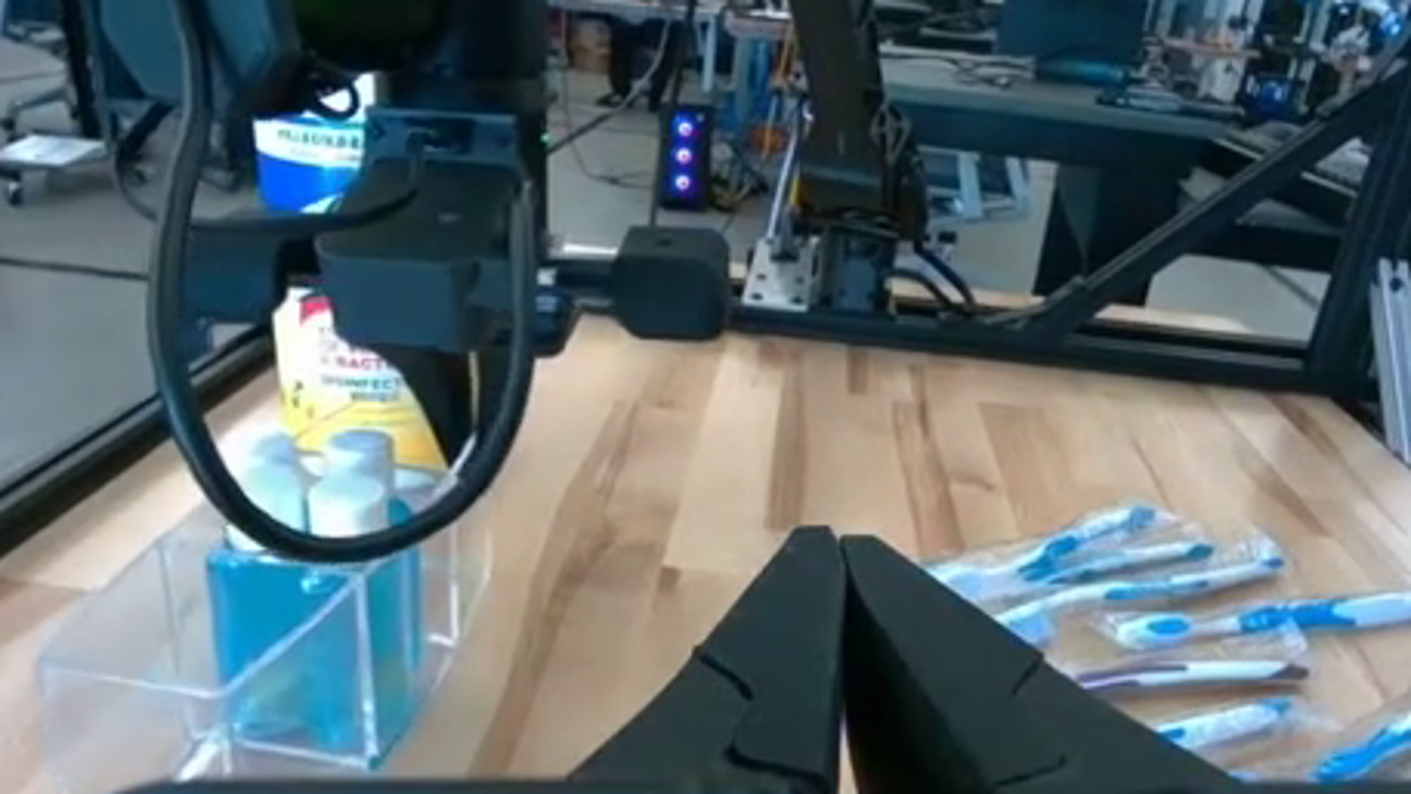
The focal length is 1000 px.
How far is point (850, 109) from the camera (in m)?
0.656
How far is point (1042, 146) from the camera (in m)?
1.153
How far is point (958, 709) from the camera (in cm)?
6.7
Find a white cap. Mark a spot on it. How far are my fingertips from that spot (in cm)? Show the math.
Where the fingertips would meet: pixel (839, 574), depth ≈ 11.0 cm
White cap: pixel (350, 498), depth ≈ 31.5 cm
Forward = object depth − fingertip depth = 31.5 − 11.0 = 20.5 cm
Right of the fingertips ≈ -13.5 cm
Down from the fingertips ≈ 1.2 cm
Distance = √(forward² + right² + down²) = √(20.5² + (-13.5)² + 1.2²) = 24.6 cm
